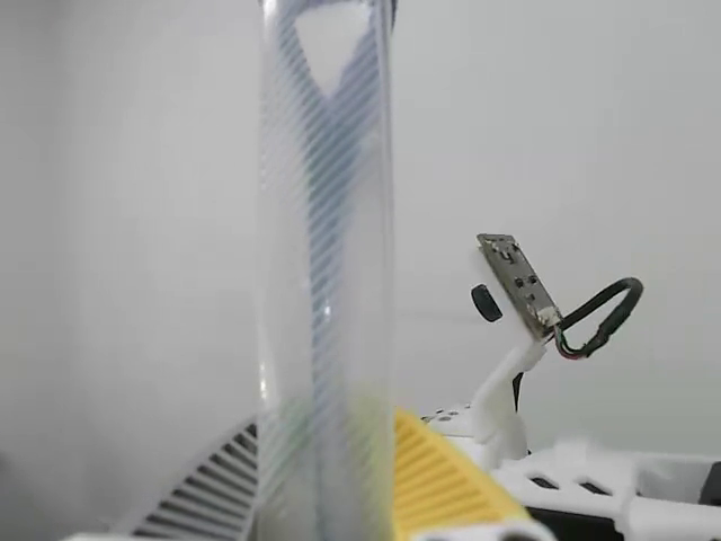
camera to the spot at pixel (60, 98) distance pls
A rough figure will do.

Close to 1235 mm.

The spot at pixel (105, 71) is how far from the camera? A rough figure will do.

It's about 1165 mm away.

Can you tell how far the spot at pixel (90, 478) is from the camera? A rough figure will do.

It's roughly 1557 mm from the lens.

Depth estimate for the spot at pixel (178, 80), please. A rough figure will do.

Maybe 1083 mm.

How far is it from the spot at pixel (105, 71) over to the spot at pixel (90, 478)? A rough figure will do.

Roughly 1173 mm in a straight line.

